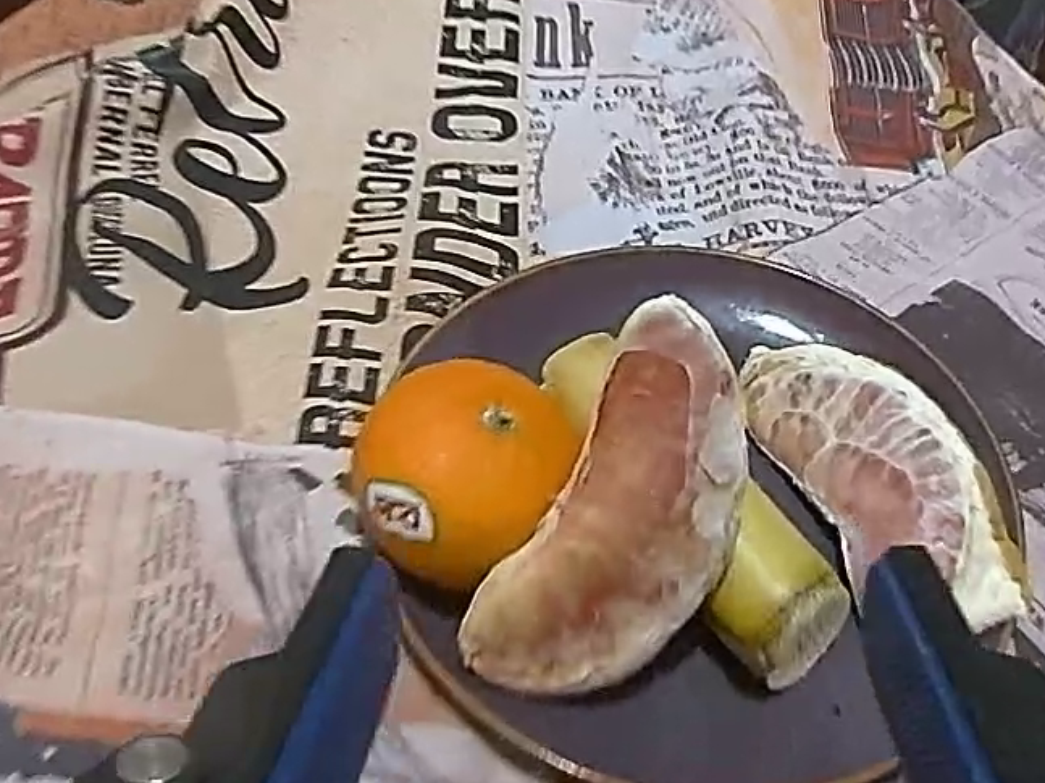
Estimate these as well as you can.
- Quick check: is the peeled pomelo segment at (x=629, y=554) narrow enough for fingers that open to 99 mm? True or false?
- true
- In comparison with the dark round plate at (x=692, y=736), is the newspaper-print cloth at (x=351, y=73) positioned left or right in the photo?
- left
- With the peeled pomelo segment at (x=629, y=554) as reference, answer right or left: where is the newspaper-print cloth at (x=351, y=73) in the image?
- left
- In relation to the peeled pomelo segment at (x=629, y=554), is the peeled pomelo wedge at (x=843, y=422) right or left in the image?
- right
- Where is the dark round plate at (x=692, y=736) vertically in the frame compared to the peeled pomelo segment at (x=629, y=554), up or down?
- down
